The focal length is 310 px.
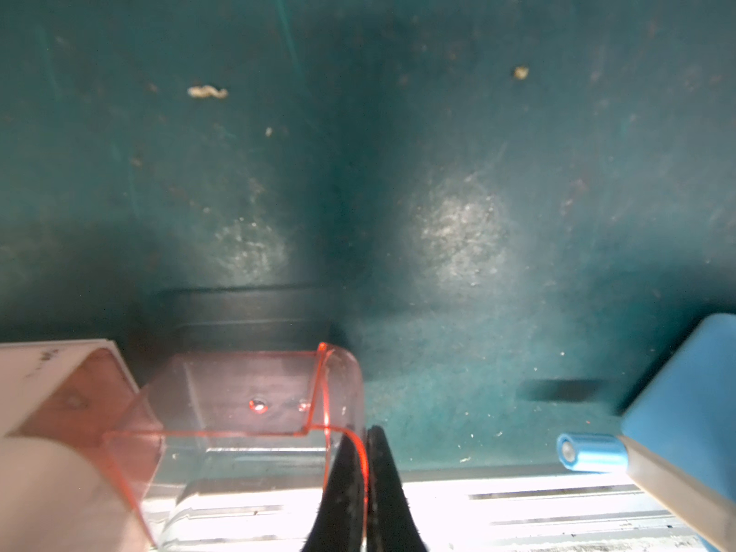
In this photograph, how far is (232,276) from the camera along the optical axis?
0.281 ft

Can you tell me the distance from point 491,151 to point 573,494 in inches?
6.45

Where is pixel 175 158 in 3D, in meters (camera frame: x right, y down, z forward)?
(-0.045, -0.025, 0.069)

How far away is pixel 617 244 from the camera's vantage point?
0.092 m

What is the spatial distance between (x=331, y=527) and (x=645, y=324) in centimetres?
11.5

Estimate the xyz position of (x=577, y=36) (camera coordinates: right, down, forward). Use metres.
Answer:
(0.043, -0.046, 0.065)

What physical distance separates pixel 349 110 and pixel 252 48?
22 mm

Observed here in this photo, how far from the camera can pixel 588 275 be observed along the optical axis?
9.6 cm

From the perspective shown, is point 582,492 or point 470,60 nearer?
point 470,60

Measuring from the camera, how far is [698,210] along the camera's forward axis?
0.089m

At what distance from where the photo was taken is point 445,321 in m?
0.101

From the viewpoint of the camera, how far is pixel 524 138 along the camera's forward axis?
7.5 centimetres

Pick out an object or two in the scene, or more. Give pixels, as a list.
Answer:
- blue pencil sharpener (719, 391)
- tray (242, 396)

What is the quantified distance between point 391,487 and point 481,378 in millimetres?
62

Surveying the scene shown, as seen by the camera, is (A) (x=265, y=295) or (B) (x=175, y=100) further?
(A) (x=265, y=295)

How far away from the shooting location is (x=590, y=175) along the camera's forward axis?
81 millimetres

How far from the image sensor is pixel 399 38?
0.205 ft

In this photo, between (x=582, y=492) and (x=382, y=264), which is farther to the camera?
(x=582, y=492)
